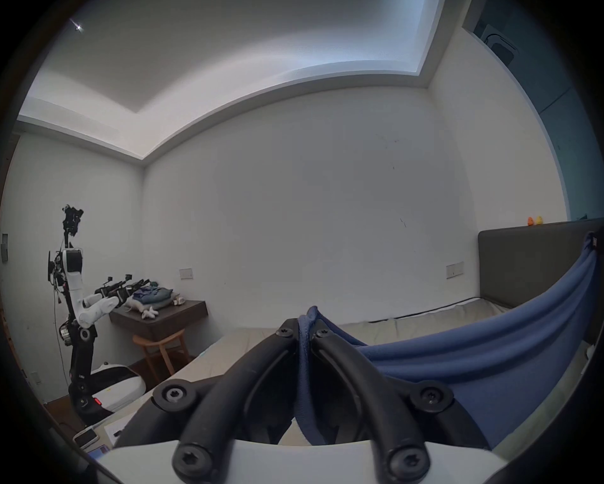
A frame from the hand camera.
Operator: i need the depth for pixel (448, 218)
[A] 110 in
[B] 66 in
[C] 39 in
Robot: C
Operator: How far does pixel (440, 164) lie from the point of view of this shot?
[A] 40 in
[B] 263 in
[C] 140 in
[D] 74 in
Robot: A
Operator: For this photo, is pixel (422, 318) or pixel (248, 306) closer to the camera?
[A] pixel (422, 318)
[B] pixel (248, 306)
Robot: A
Operator: Pixel (457, 207) — depth?
[A] 39 in
[B] 81 in
Robot: A
Operator: Estimate how far from the lens pixel (374, 178) is.
[A] 22 in
[B] 88 in
[C] 175 in
[D] 44 in
Robot: D
Operator: Give me the depth of pixel (249, 206).
[A] 50 in
[B] 71 in
Robot: A
